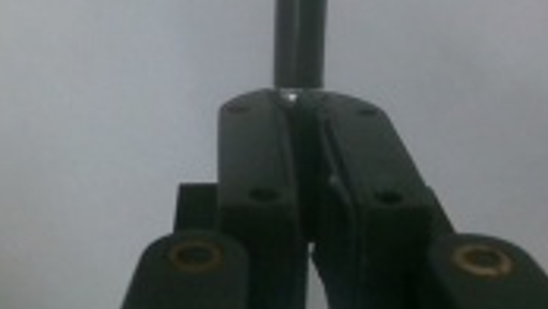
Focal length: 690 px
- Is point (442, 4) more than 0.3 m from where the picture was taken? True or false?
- False.
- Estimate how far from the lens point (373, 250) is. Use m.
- 0.075 m or so.
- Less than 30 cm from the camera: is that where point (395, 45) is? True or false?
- True.
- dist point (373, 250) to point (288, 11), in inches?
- It comes to 1.1 in.
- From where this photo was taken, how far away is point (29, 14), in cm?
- Approximately 17.6 cm.
